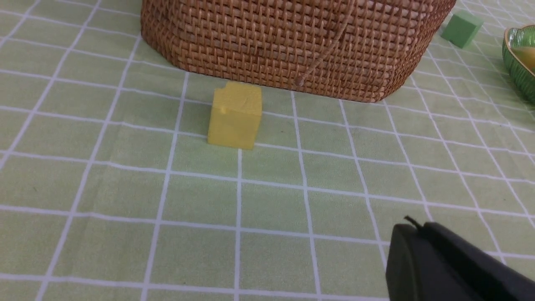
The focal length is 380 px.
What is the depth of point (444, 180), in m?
0.340
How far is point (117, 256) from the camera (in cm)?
20.2
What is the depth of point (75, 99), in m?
0.277
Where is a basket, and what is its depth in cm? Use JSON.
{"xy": [293, 41], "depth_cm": 31.4}
